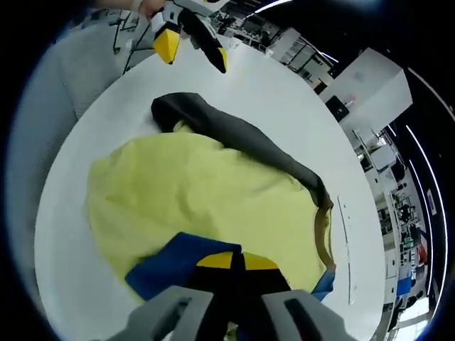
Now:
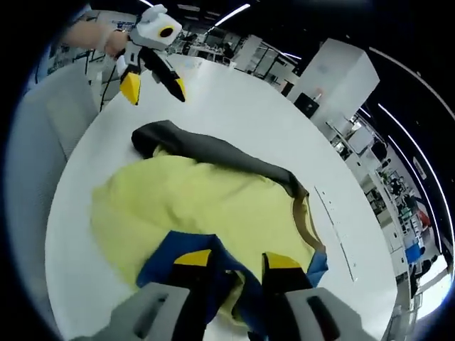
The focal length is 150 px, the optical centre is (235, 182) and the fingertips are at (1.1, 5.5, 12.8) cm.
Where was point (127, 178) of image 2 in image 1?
[137, 153]
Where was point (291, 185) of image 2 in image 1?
[318, 192]
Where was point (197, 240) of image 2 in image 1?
[214, 244]
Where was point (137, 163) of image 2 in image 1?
[154, 136]
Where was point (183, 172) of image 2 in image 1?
[205, 156]
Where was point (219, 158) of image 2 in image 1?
[248, 147]
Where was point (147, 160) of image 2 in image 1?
[166, 134]
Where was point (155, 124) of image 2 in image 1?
[181, 95]
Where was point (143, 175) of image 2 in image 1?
[157, 152]
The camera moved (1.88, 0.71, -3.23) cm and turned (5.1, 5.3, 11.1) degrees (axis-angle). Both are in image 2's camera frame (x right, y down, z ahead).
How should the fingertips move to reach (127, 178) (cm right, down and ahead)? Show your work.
Same point in image 1: (137, 153)
Lens distortion: too large to triangulate
Depth ≈ 15.0 cm
Right of the camera ≈ -13.2 cm
Down from the camera ≈ -0.4 cm
Offset = (right, down, depth) − fingertips = (-13.2, -0.4, 15.0) − (1.1, 5.5, 12.8) = (-14.3, -5.9, 2.2) cm
Would closing now pinch that exact spot? no
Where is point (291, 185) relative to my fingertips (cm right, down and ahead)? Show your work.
Same point in image 1: (318, 192)
Lens distortion: too large to triangulate
Depth ≈ 31.1 cm
Right of the camera ≈ 12.3 cm
Down from the camera ≈ 0.6 cm
Offset = (right, down, depth) − fingertips = (12.3, 0.6, 31.1) − (1.1, 5.5, 12.8) = (11.2, -4.9, 18.3) cm
Would closing now pinch that exact spot? no
